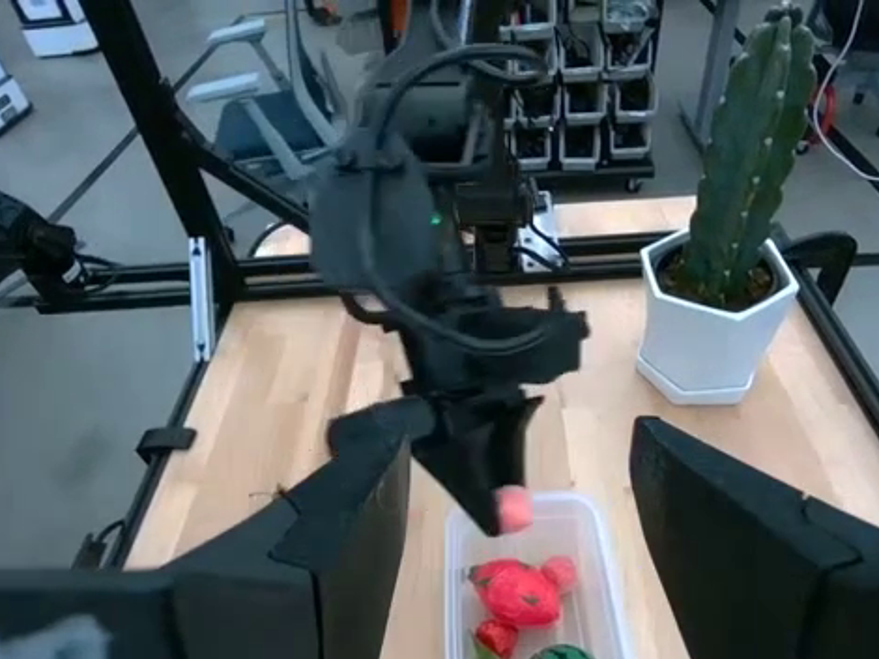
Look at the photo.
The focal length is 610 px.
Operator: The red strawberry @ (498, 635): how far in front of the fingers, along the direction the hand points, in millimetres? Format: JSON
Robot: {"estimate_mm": 254}
